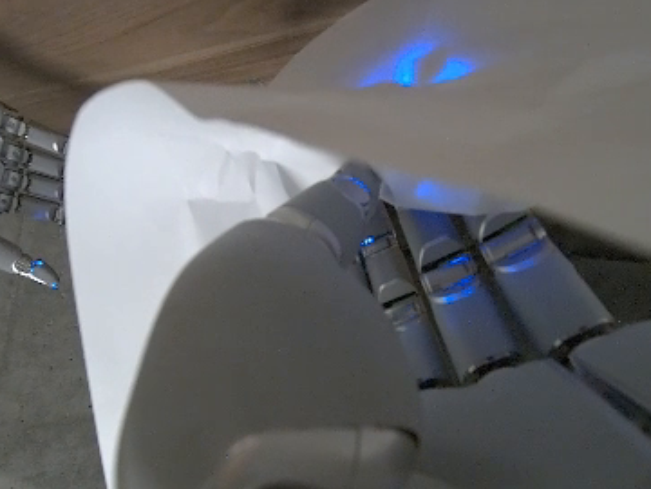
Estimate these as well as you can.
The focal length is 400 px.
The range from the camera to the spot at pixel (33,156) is 367 millimeters.
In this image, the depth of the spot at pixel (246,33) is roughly 305 millimeters.
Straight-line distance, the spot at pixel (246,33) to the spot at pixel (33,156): 227 millimeters.
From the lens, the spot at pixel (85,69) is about 405 millimeters away.
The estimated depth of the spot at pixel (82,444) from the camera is 889 millimeters.
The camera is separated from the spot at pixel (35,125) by 363 millimeters.
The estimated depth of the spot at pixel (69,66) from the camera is 403 millimeters.
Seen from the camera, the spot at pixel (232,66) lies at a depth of 353 millimeters.
